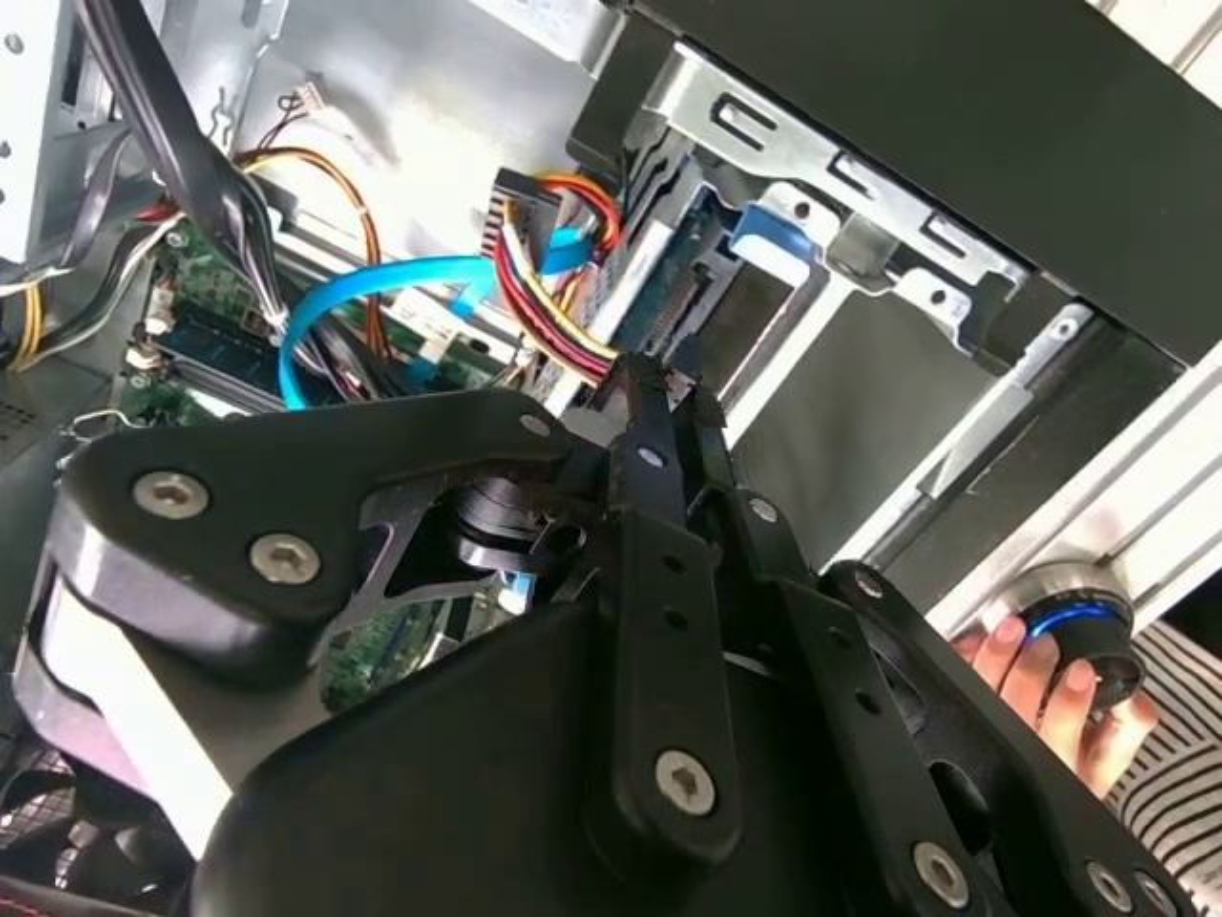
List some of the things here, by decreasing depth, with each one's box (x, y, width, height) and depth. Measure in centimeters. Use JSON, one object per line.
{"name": "green circuit board", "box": [321, 604, 114, 109], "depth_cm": 42.7}
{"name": "green circuit board", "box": [116, 374, 102, 52], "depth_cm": 33.8}
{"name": "black cable bundle", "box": [40, 225, 117, 127], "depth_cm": 31.1}
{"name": "green circuit board", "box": [160, 224, 340, 164], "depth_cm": 30.9}
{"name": "blue flat cable", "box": [279, 229, 313, 182], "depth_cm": 21.9}
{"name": "black cable bundle", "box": [57, 130, 75, 141], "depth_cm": 21.9}
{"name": "black cable bundle", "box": [76, 0, 199, 296], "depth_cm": 19.4}

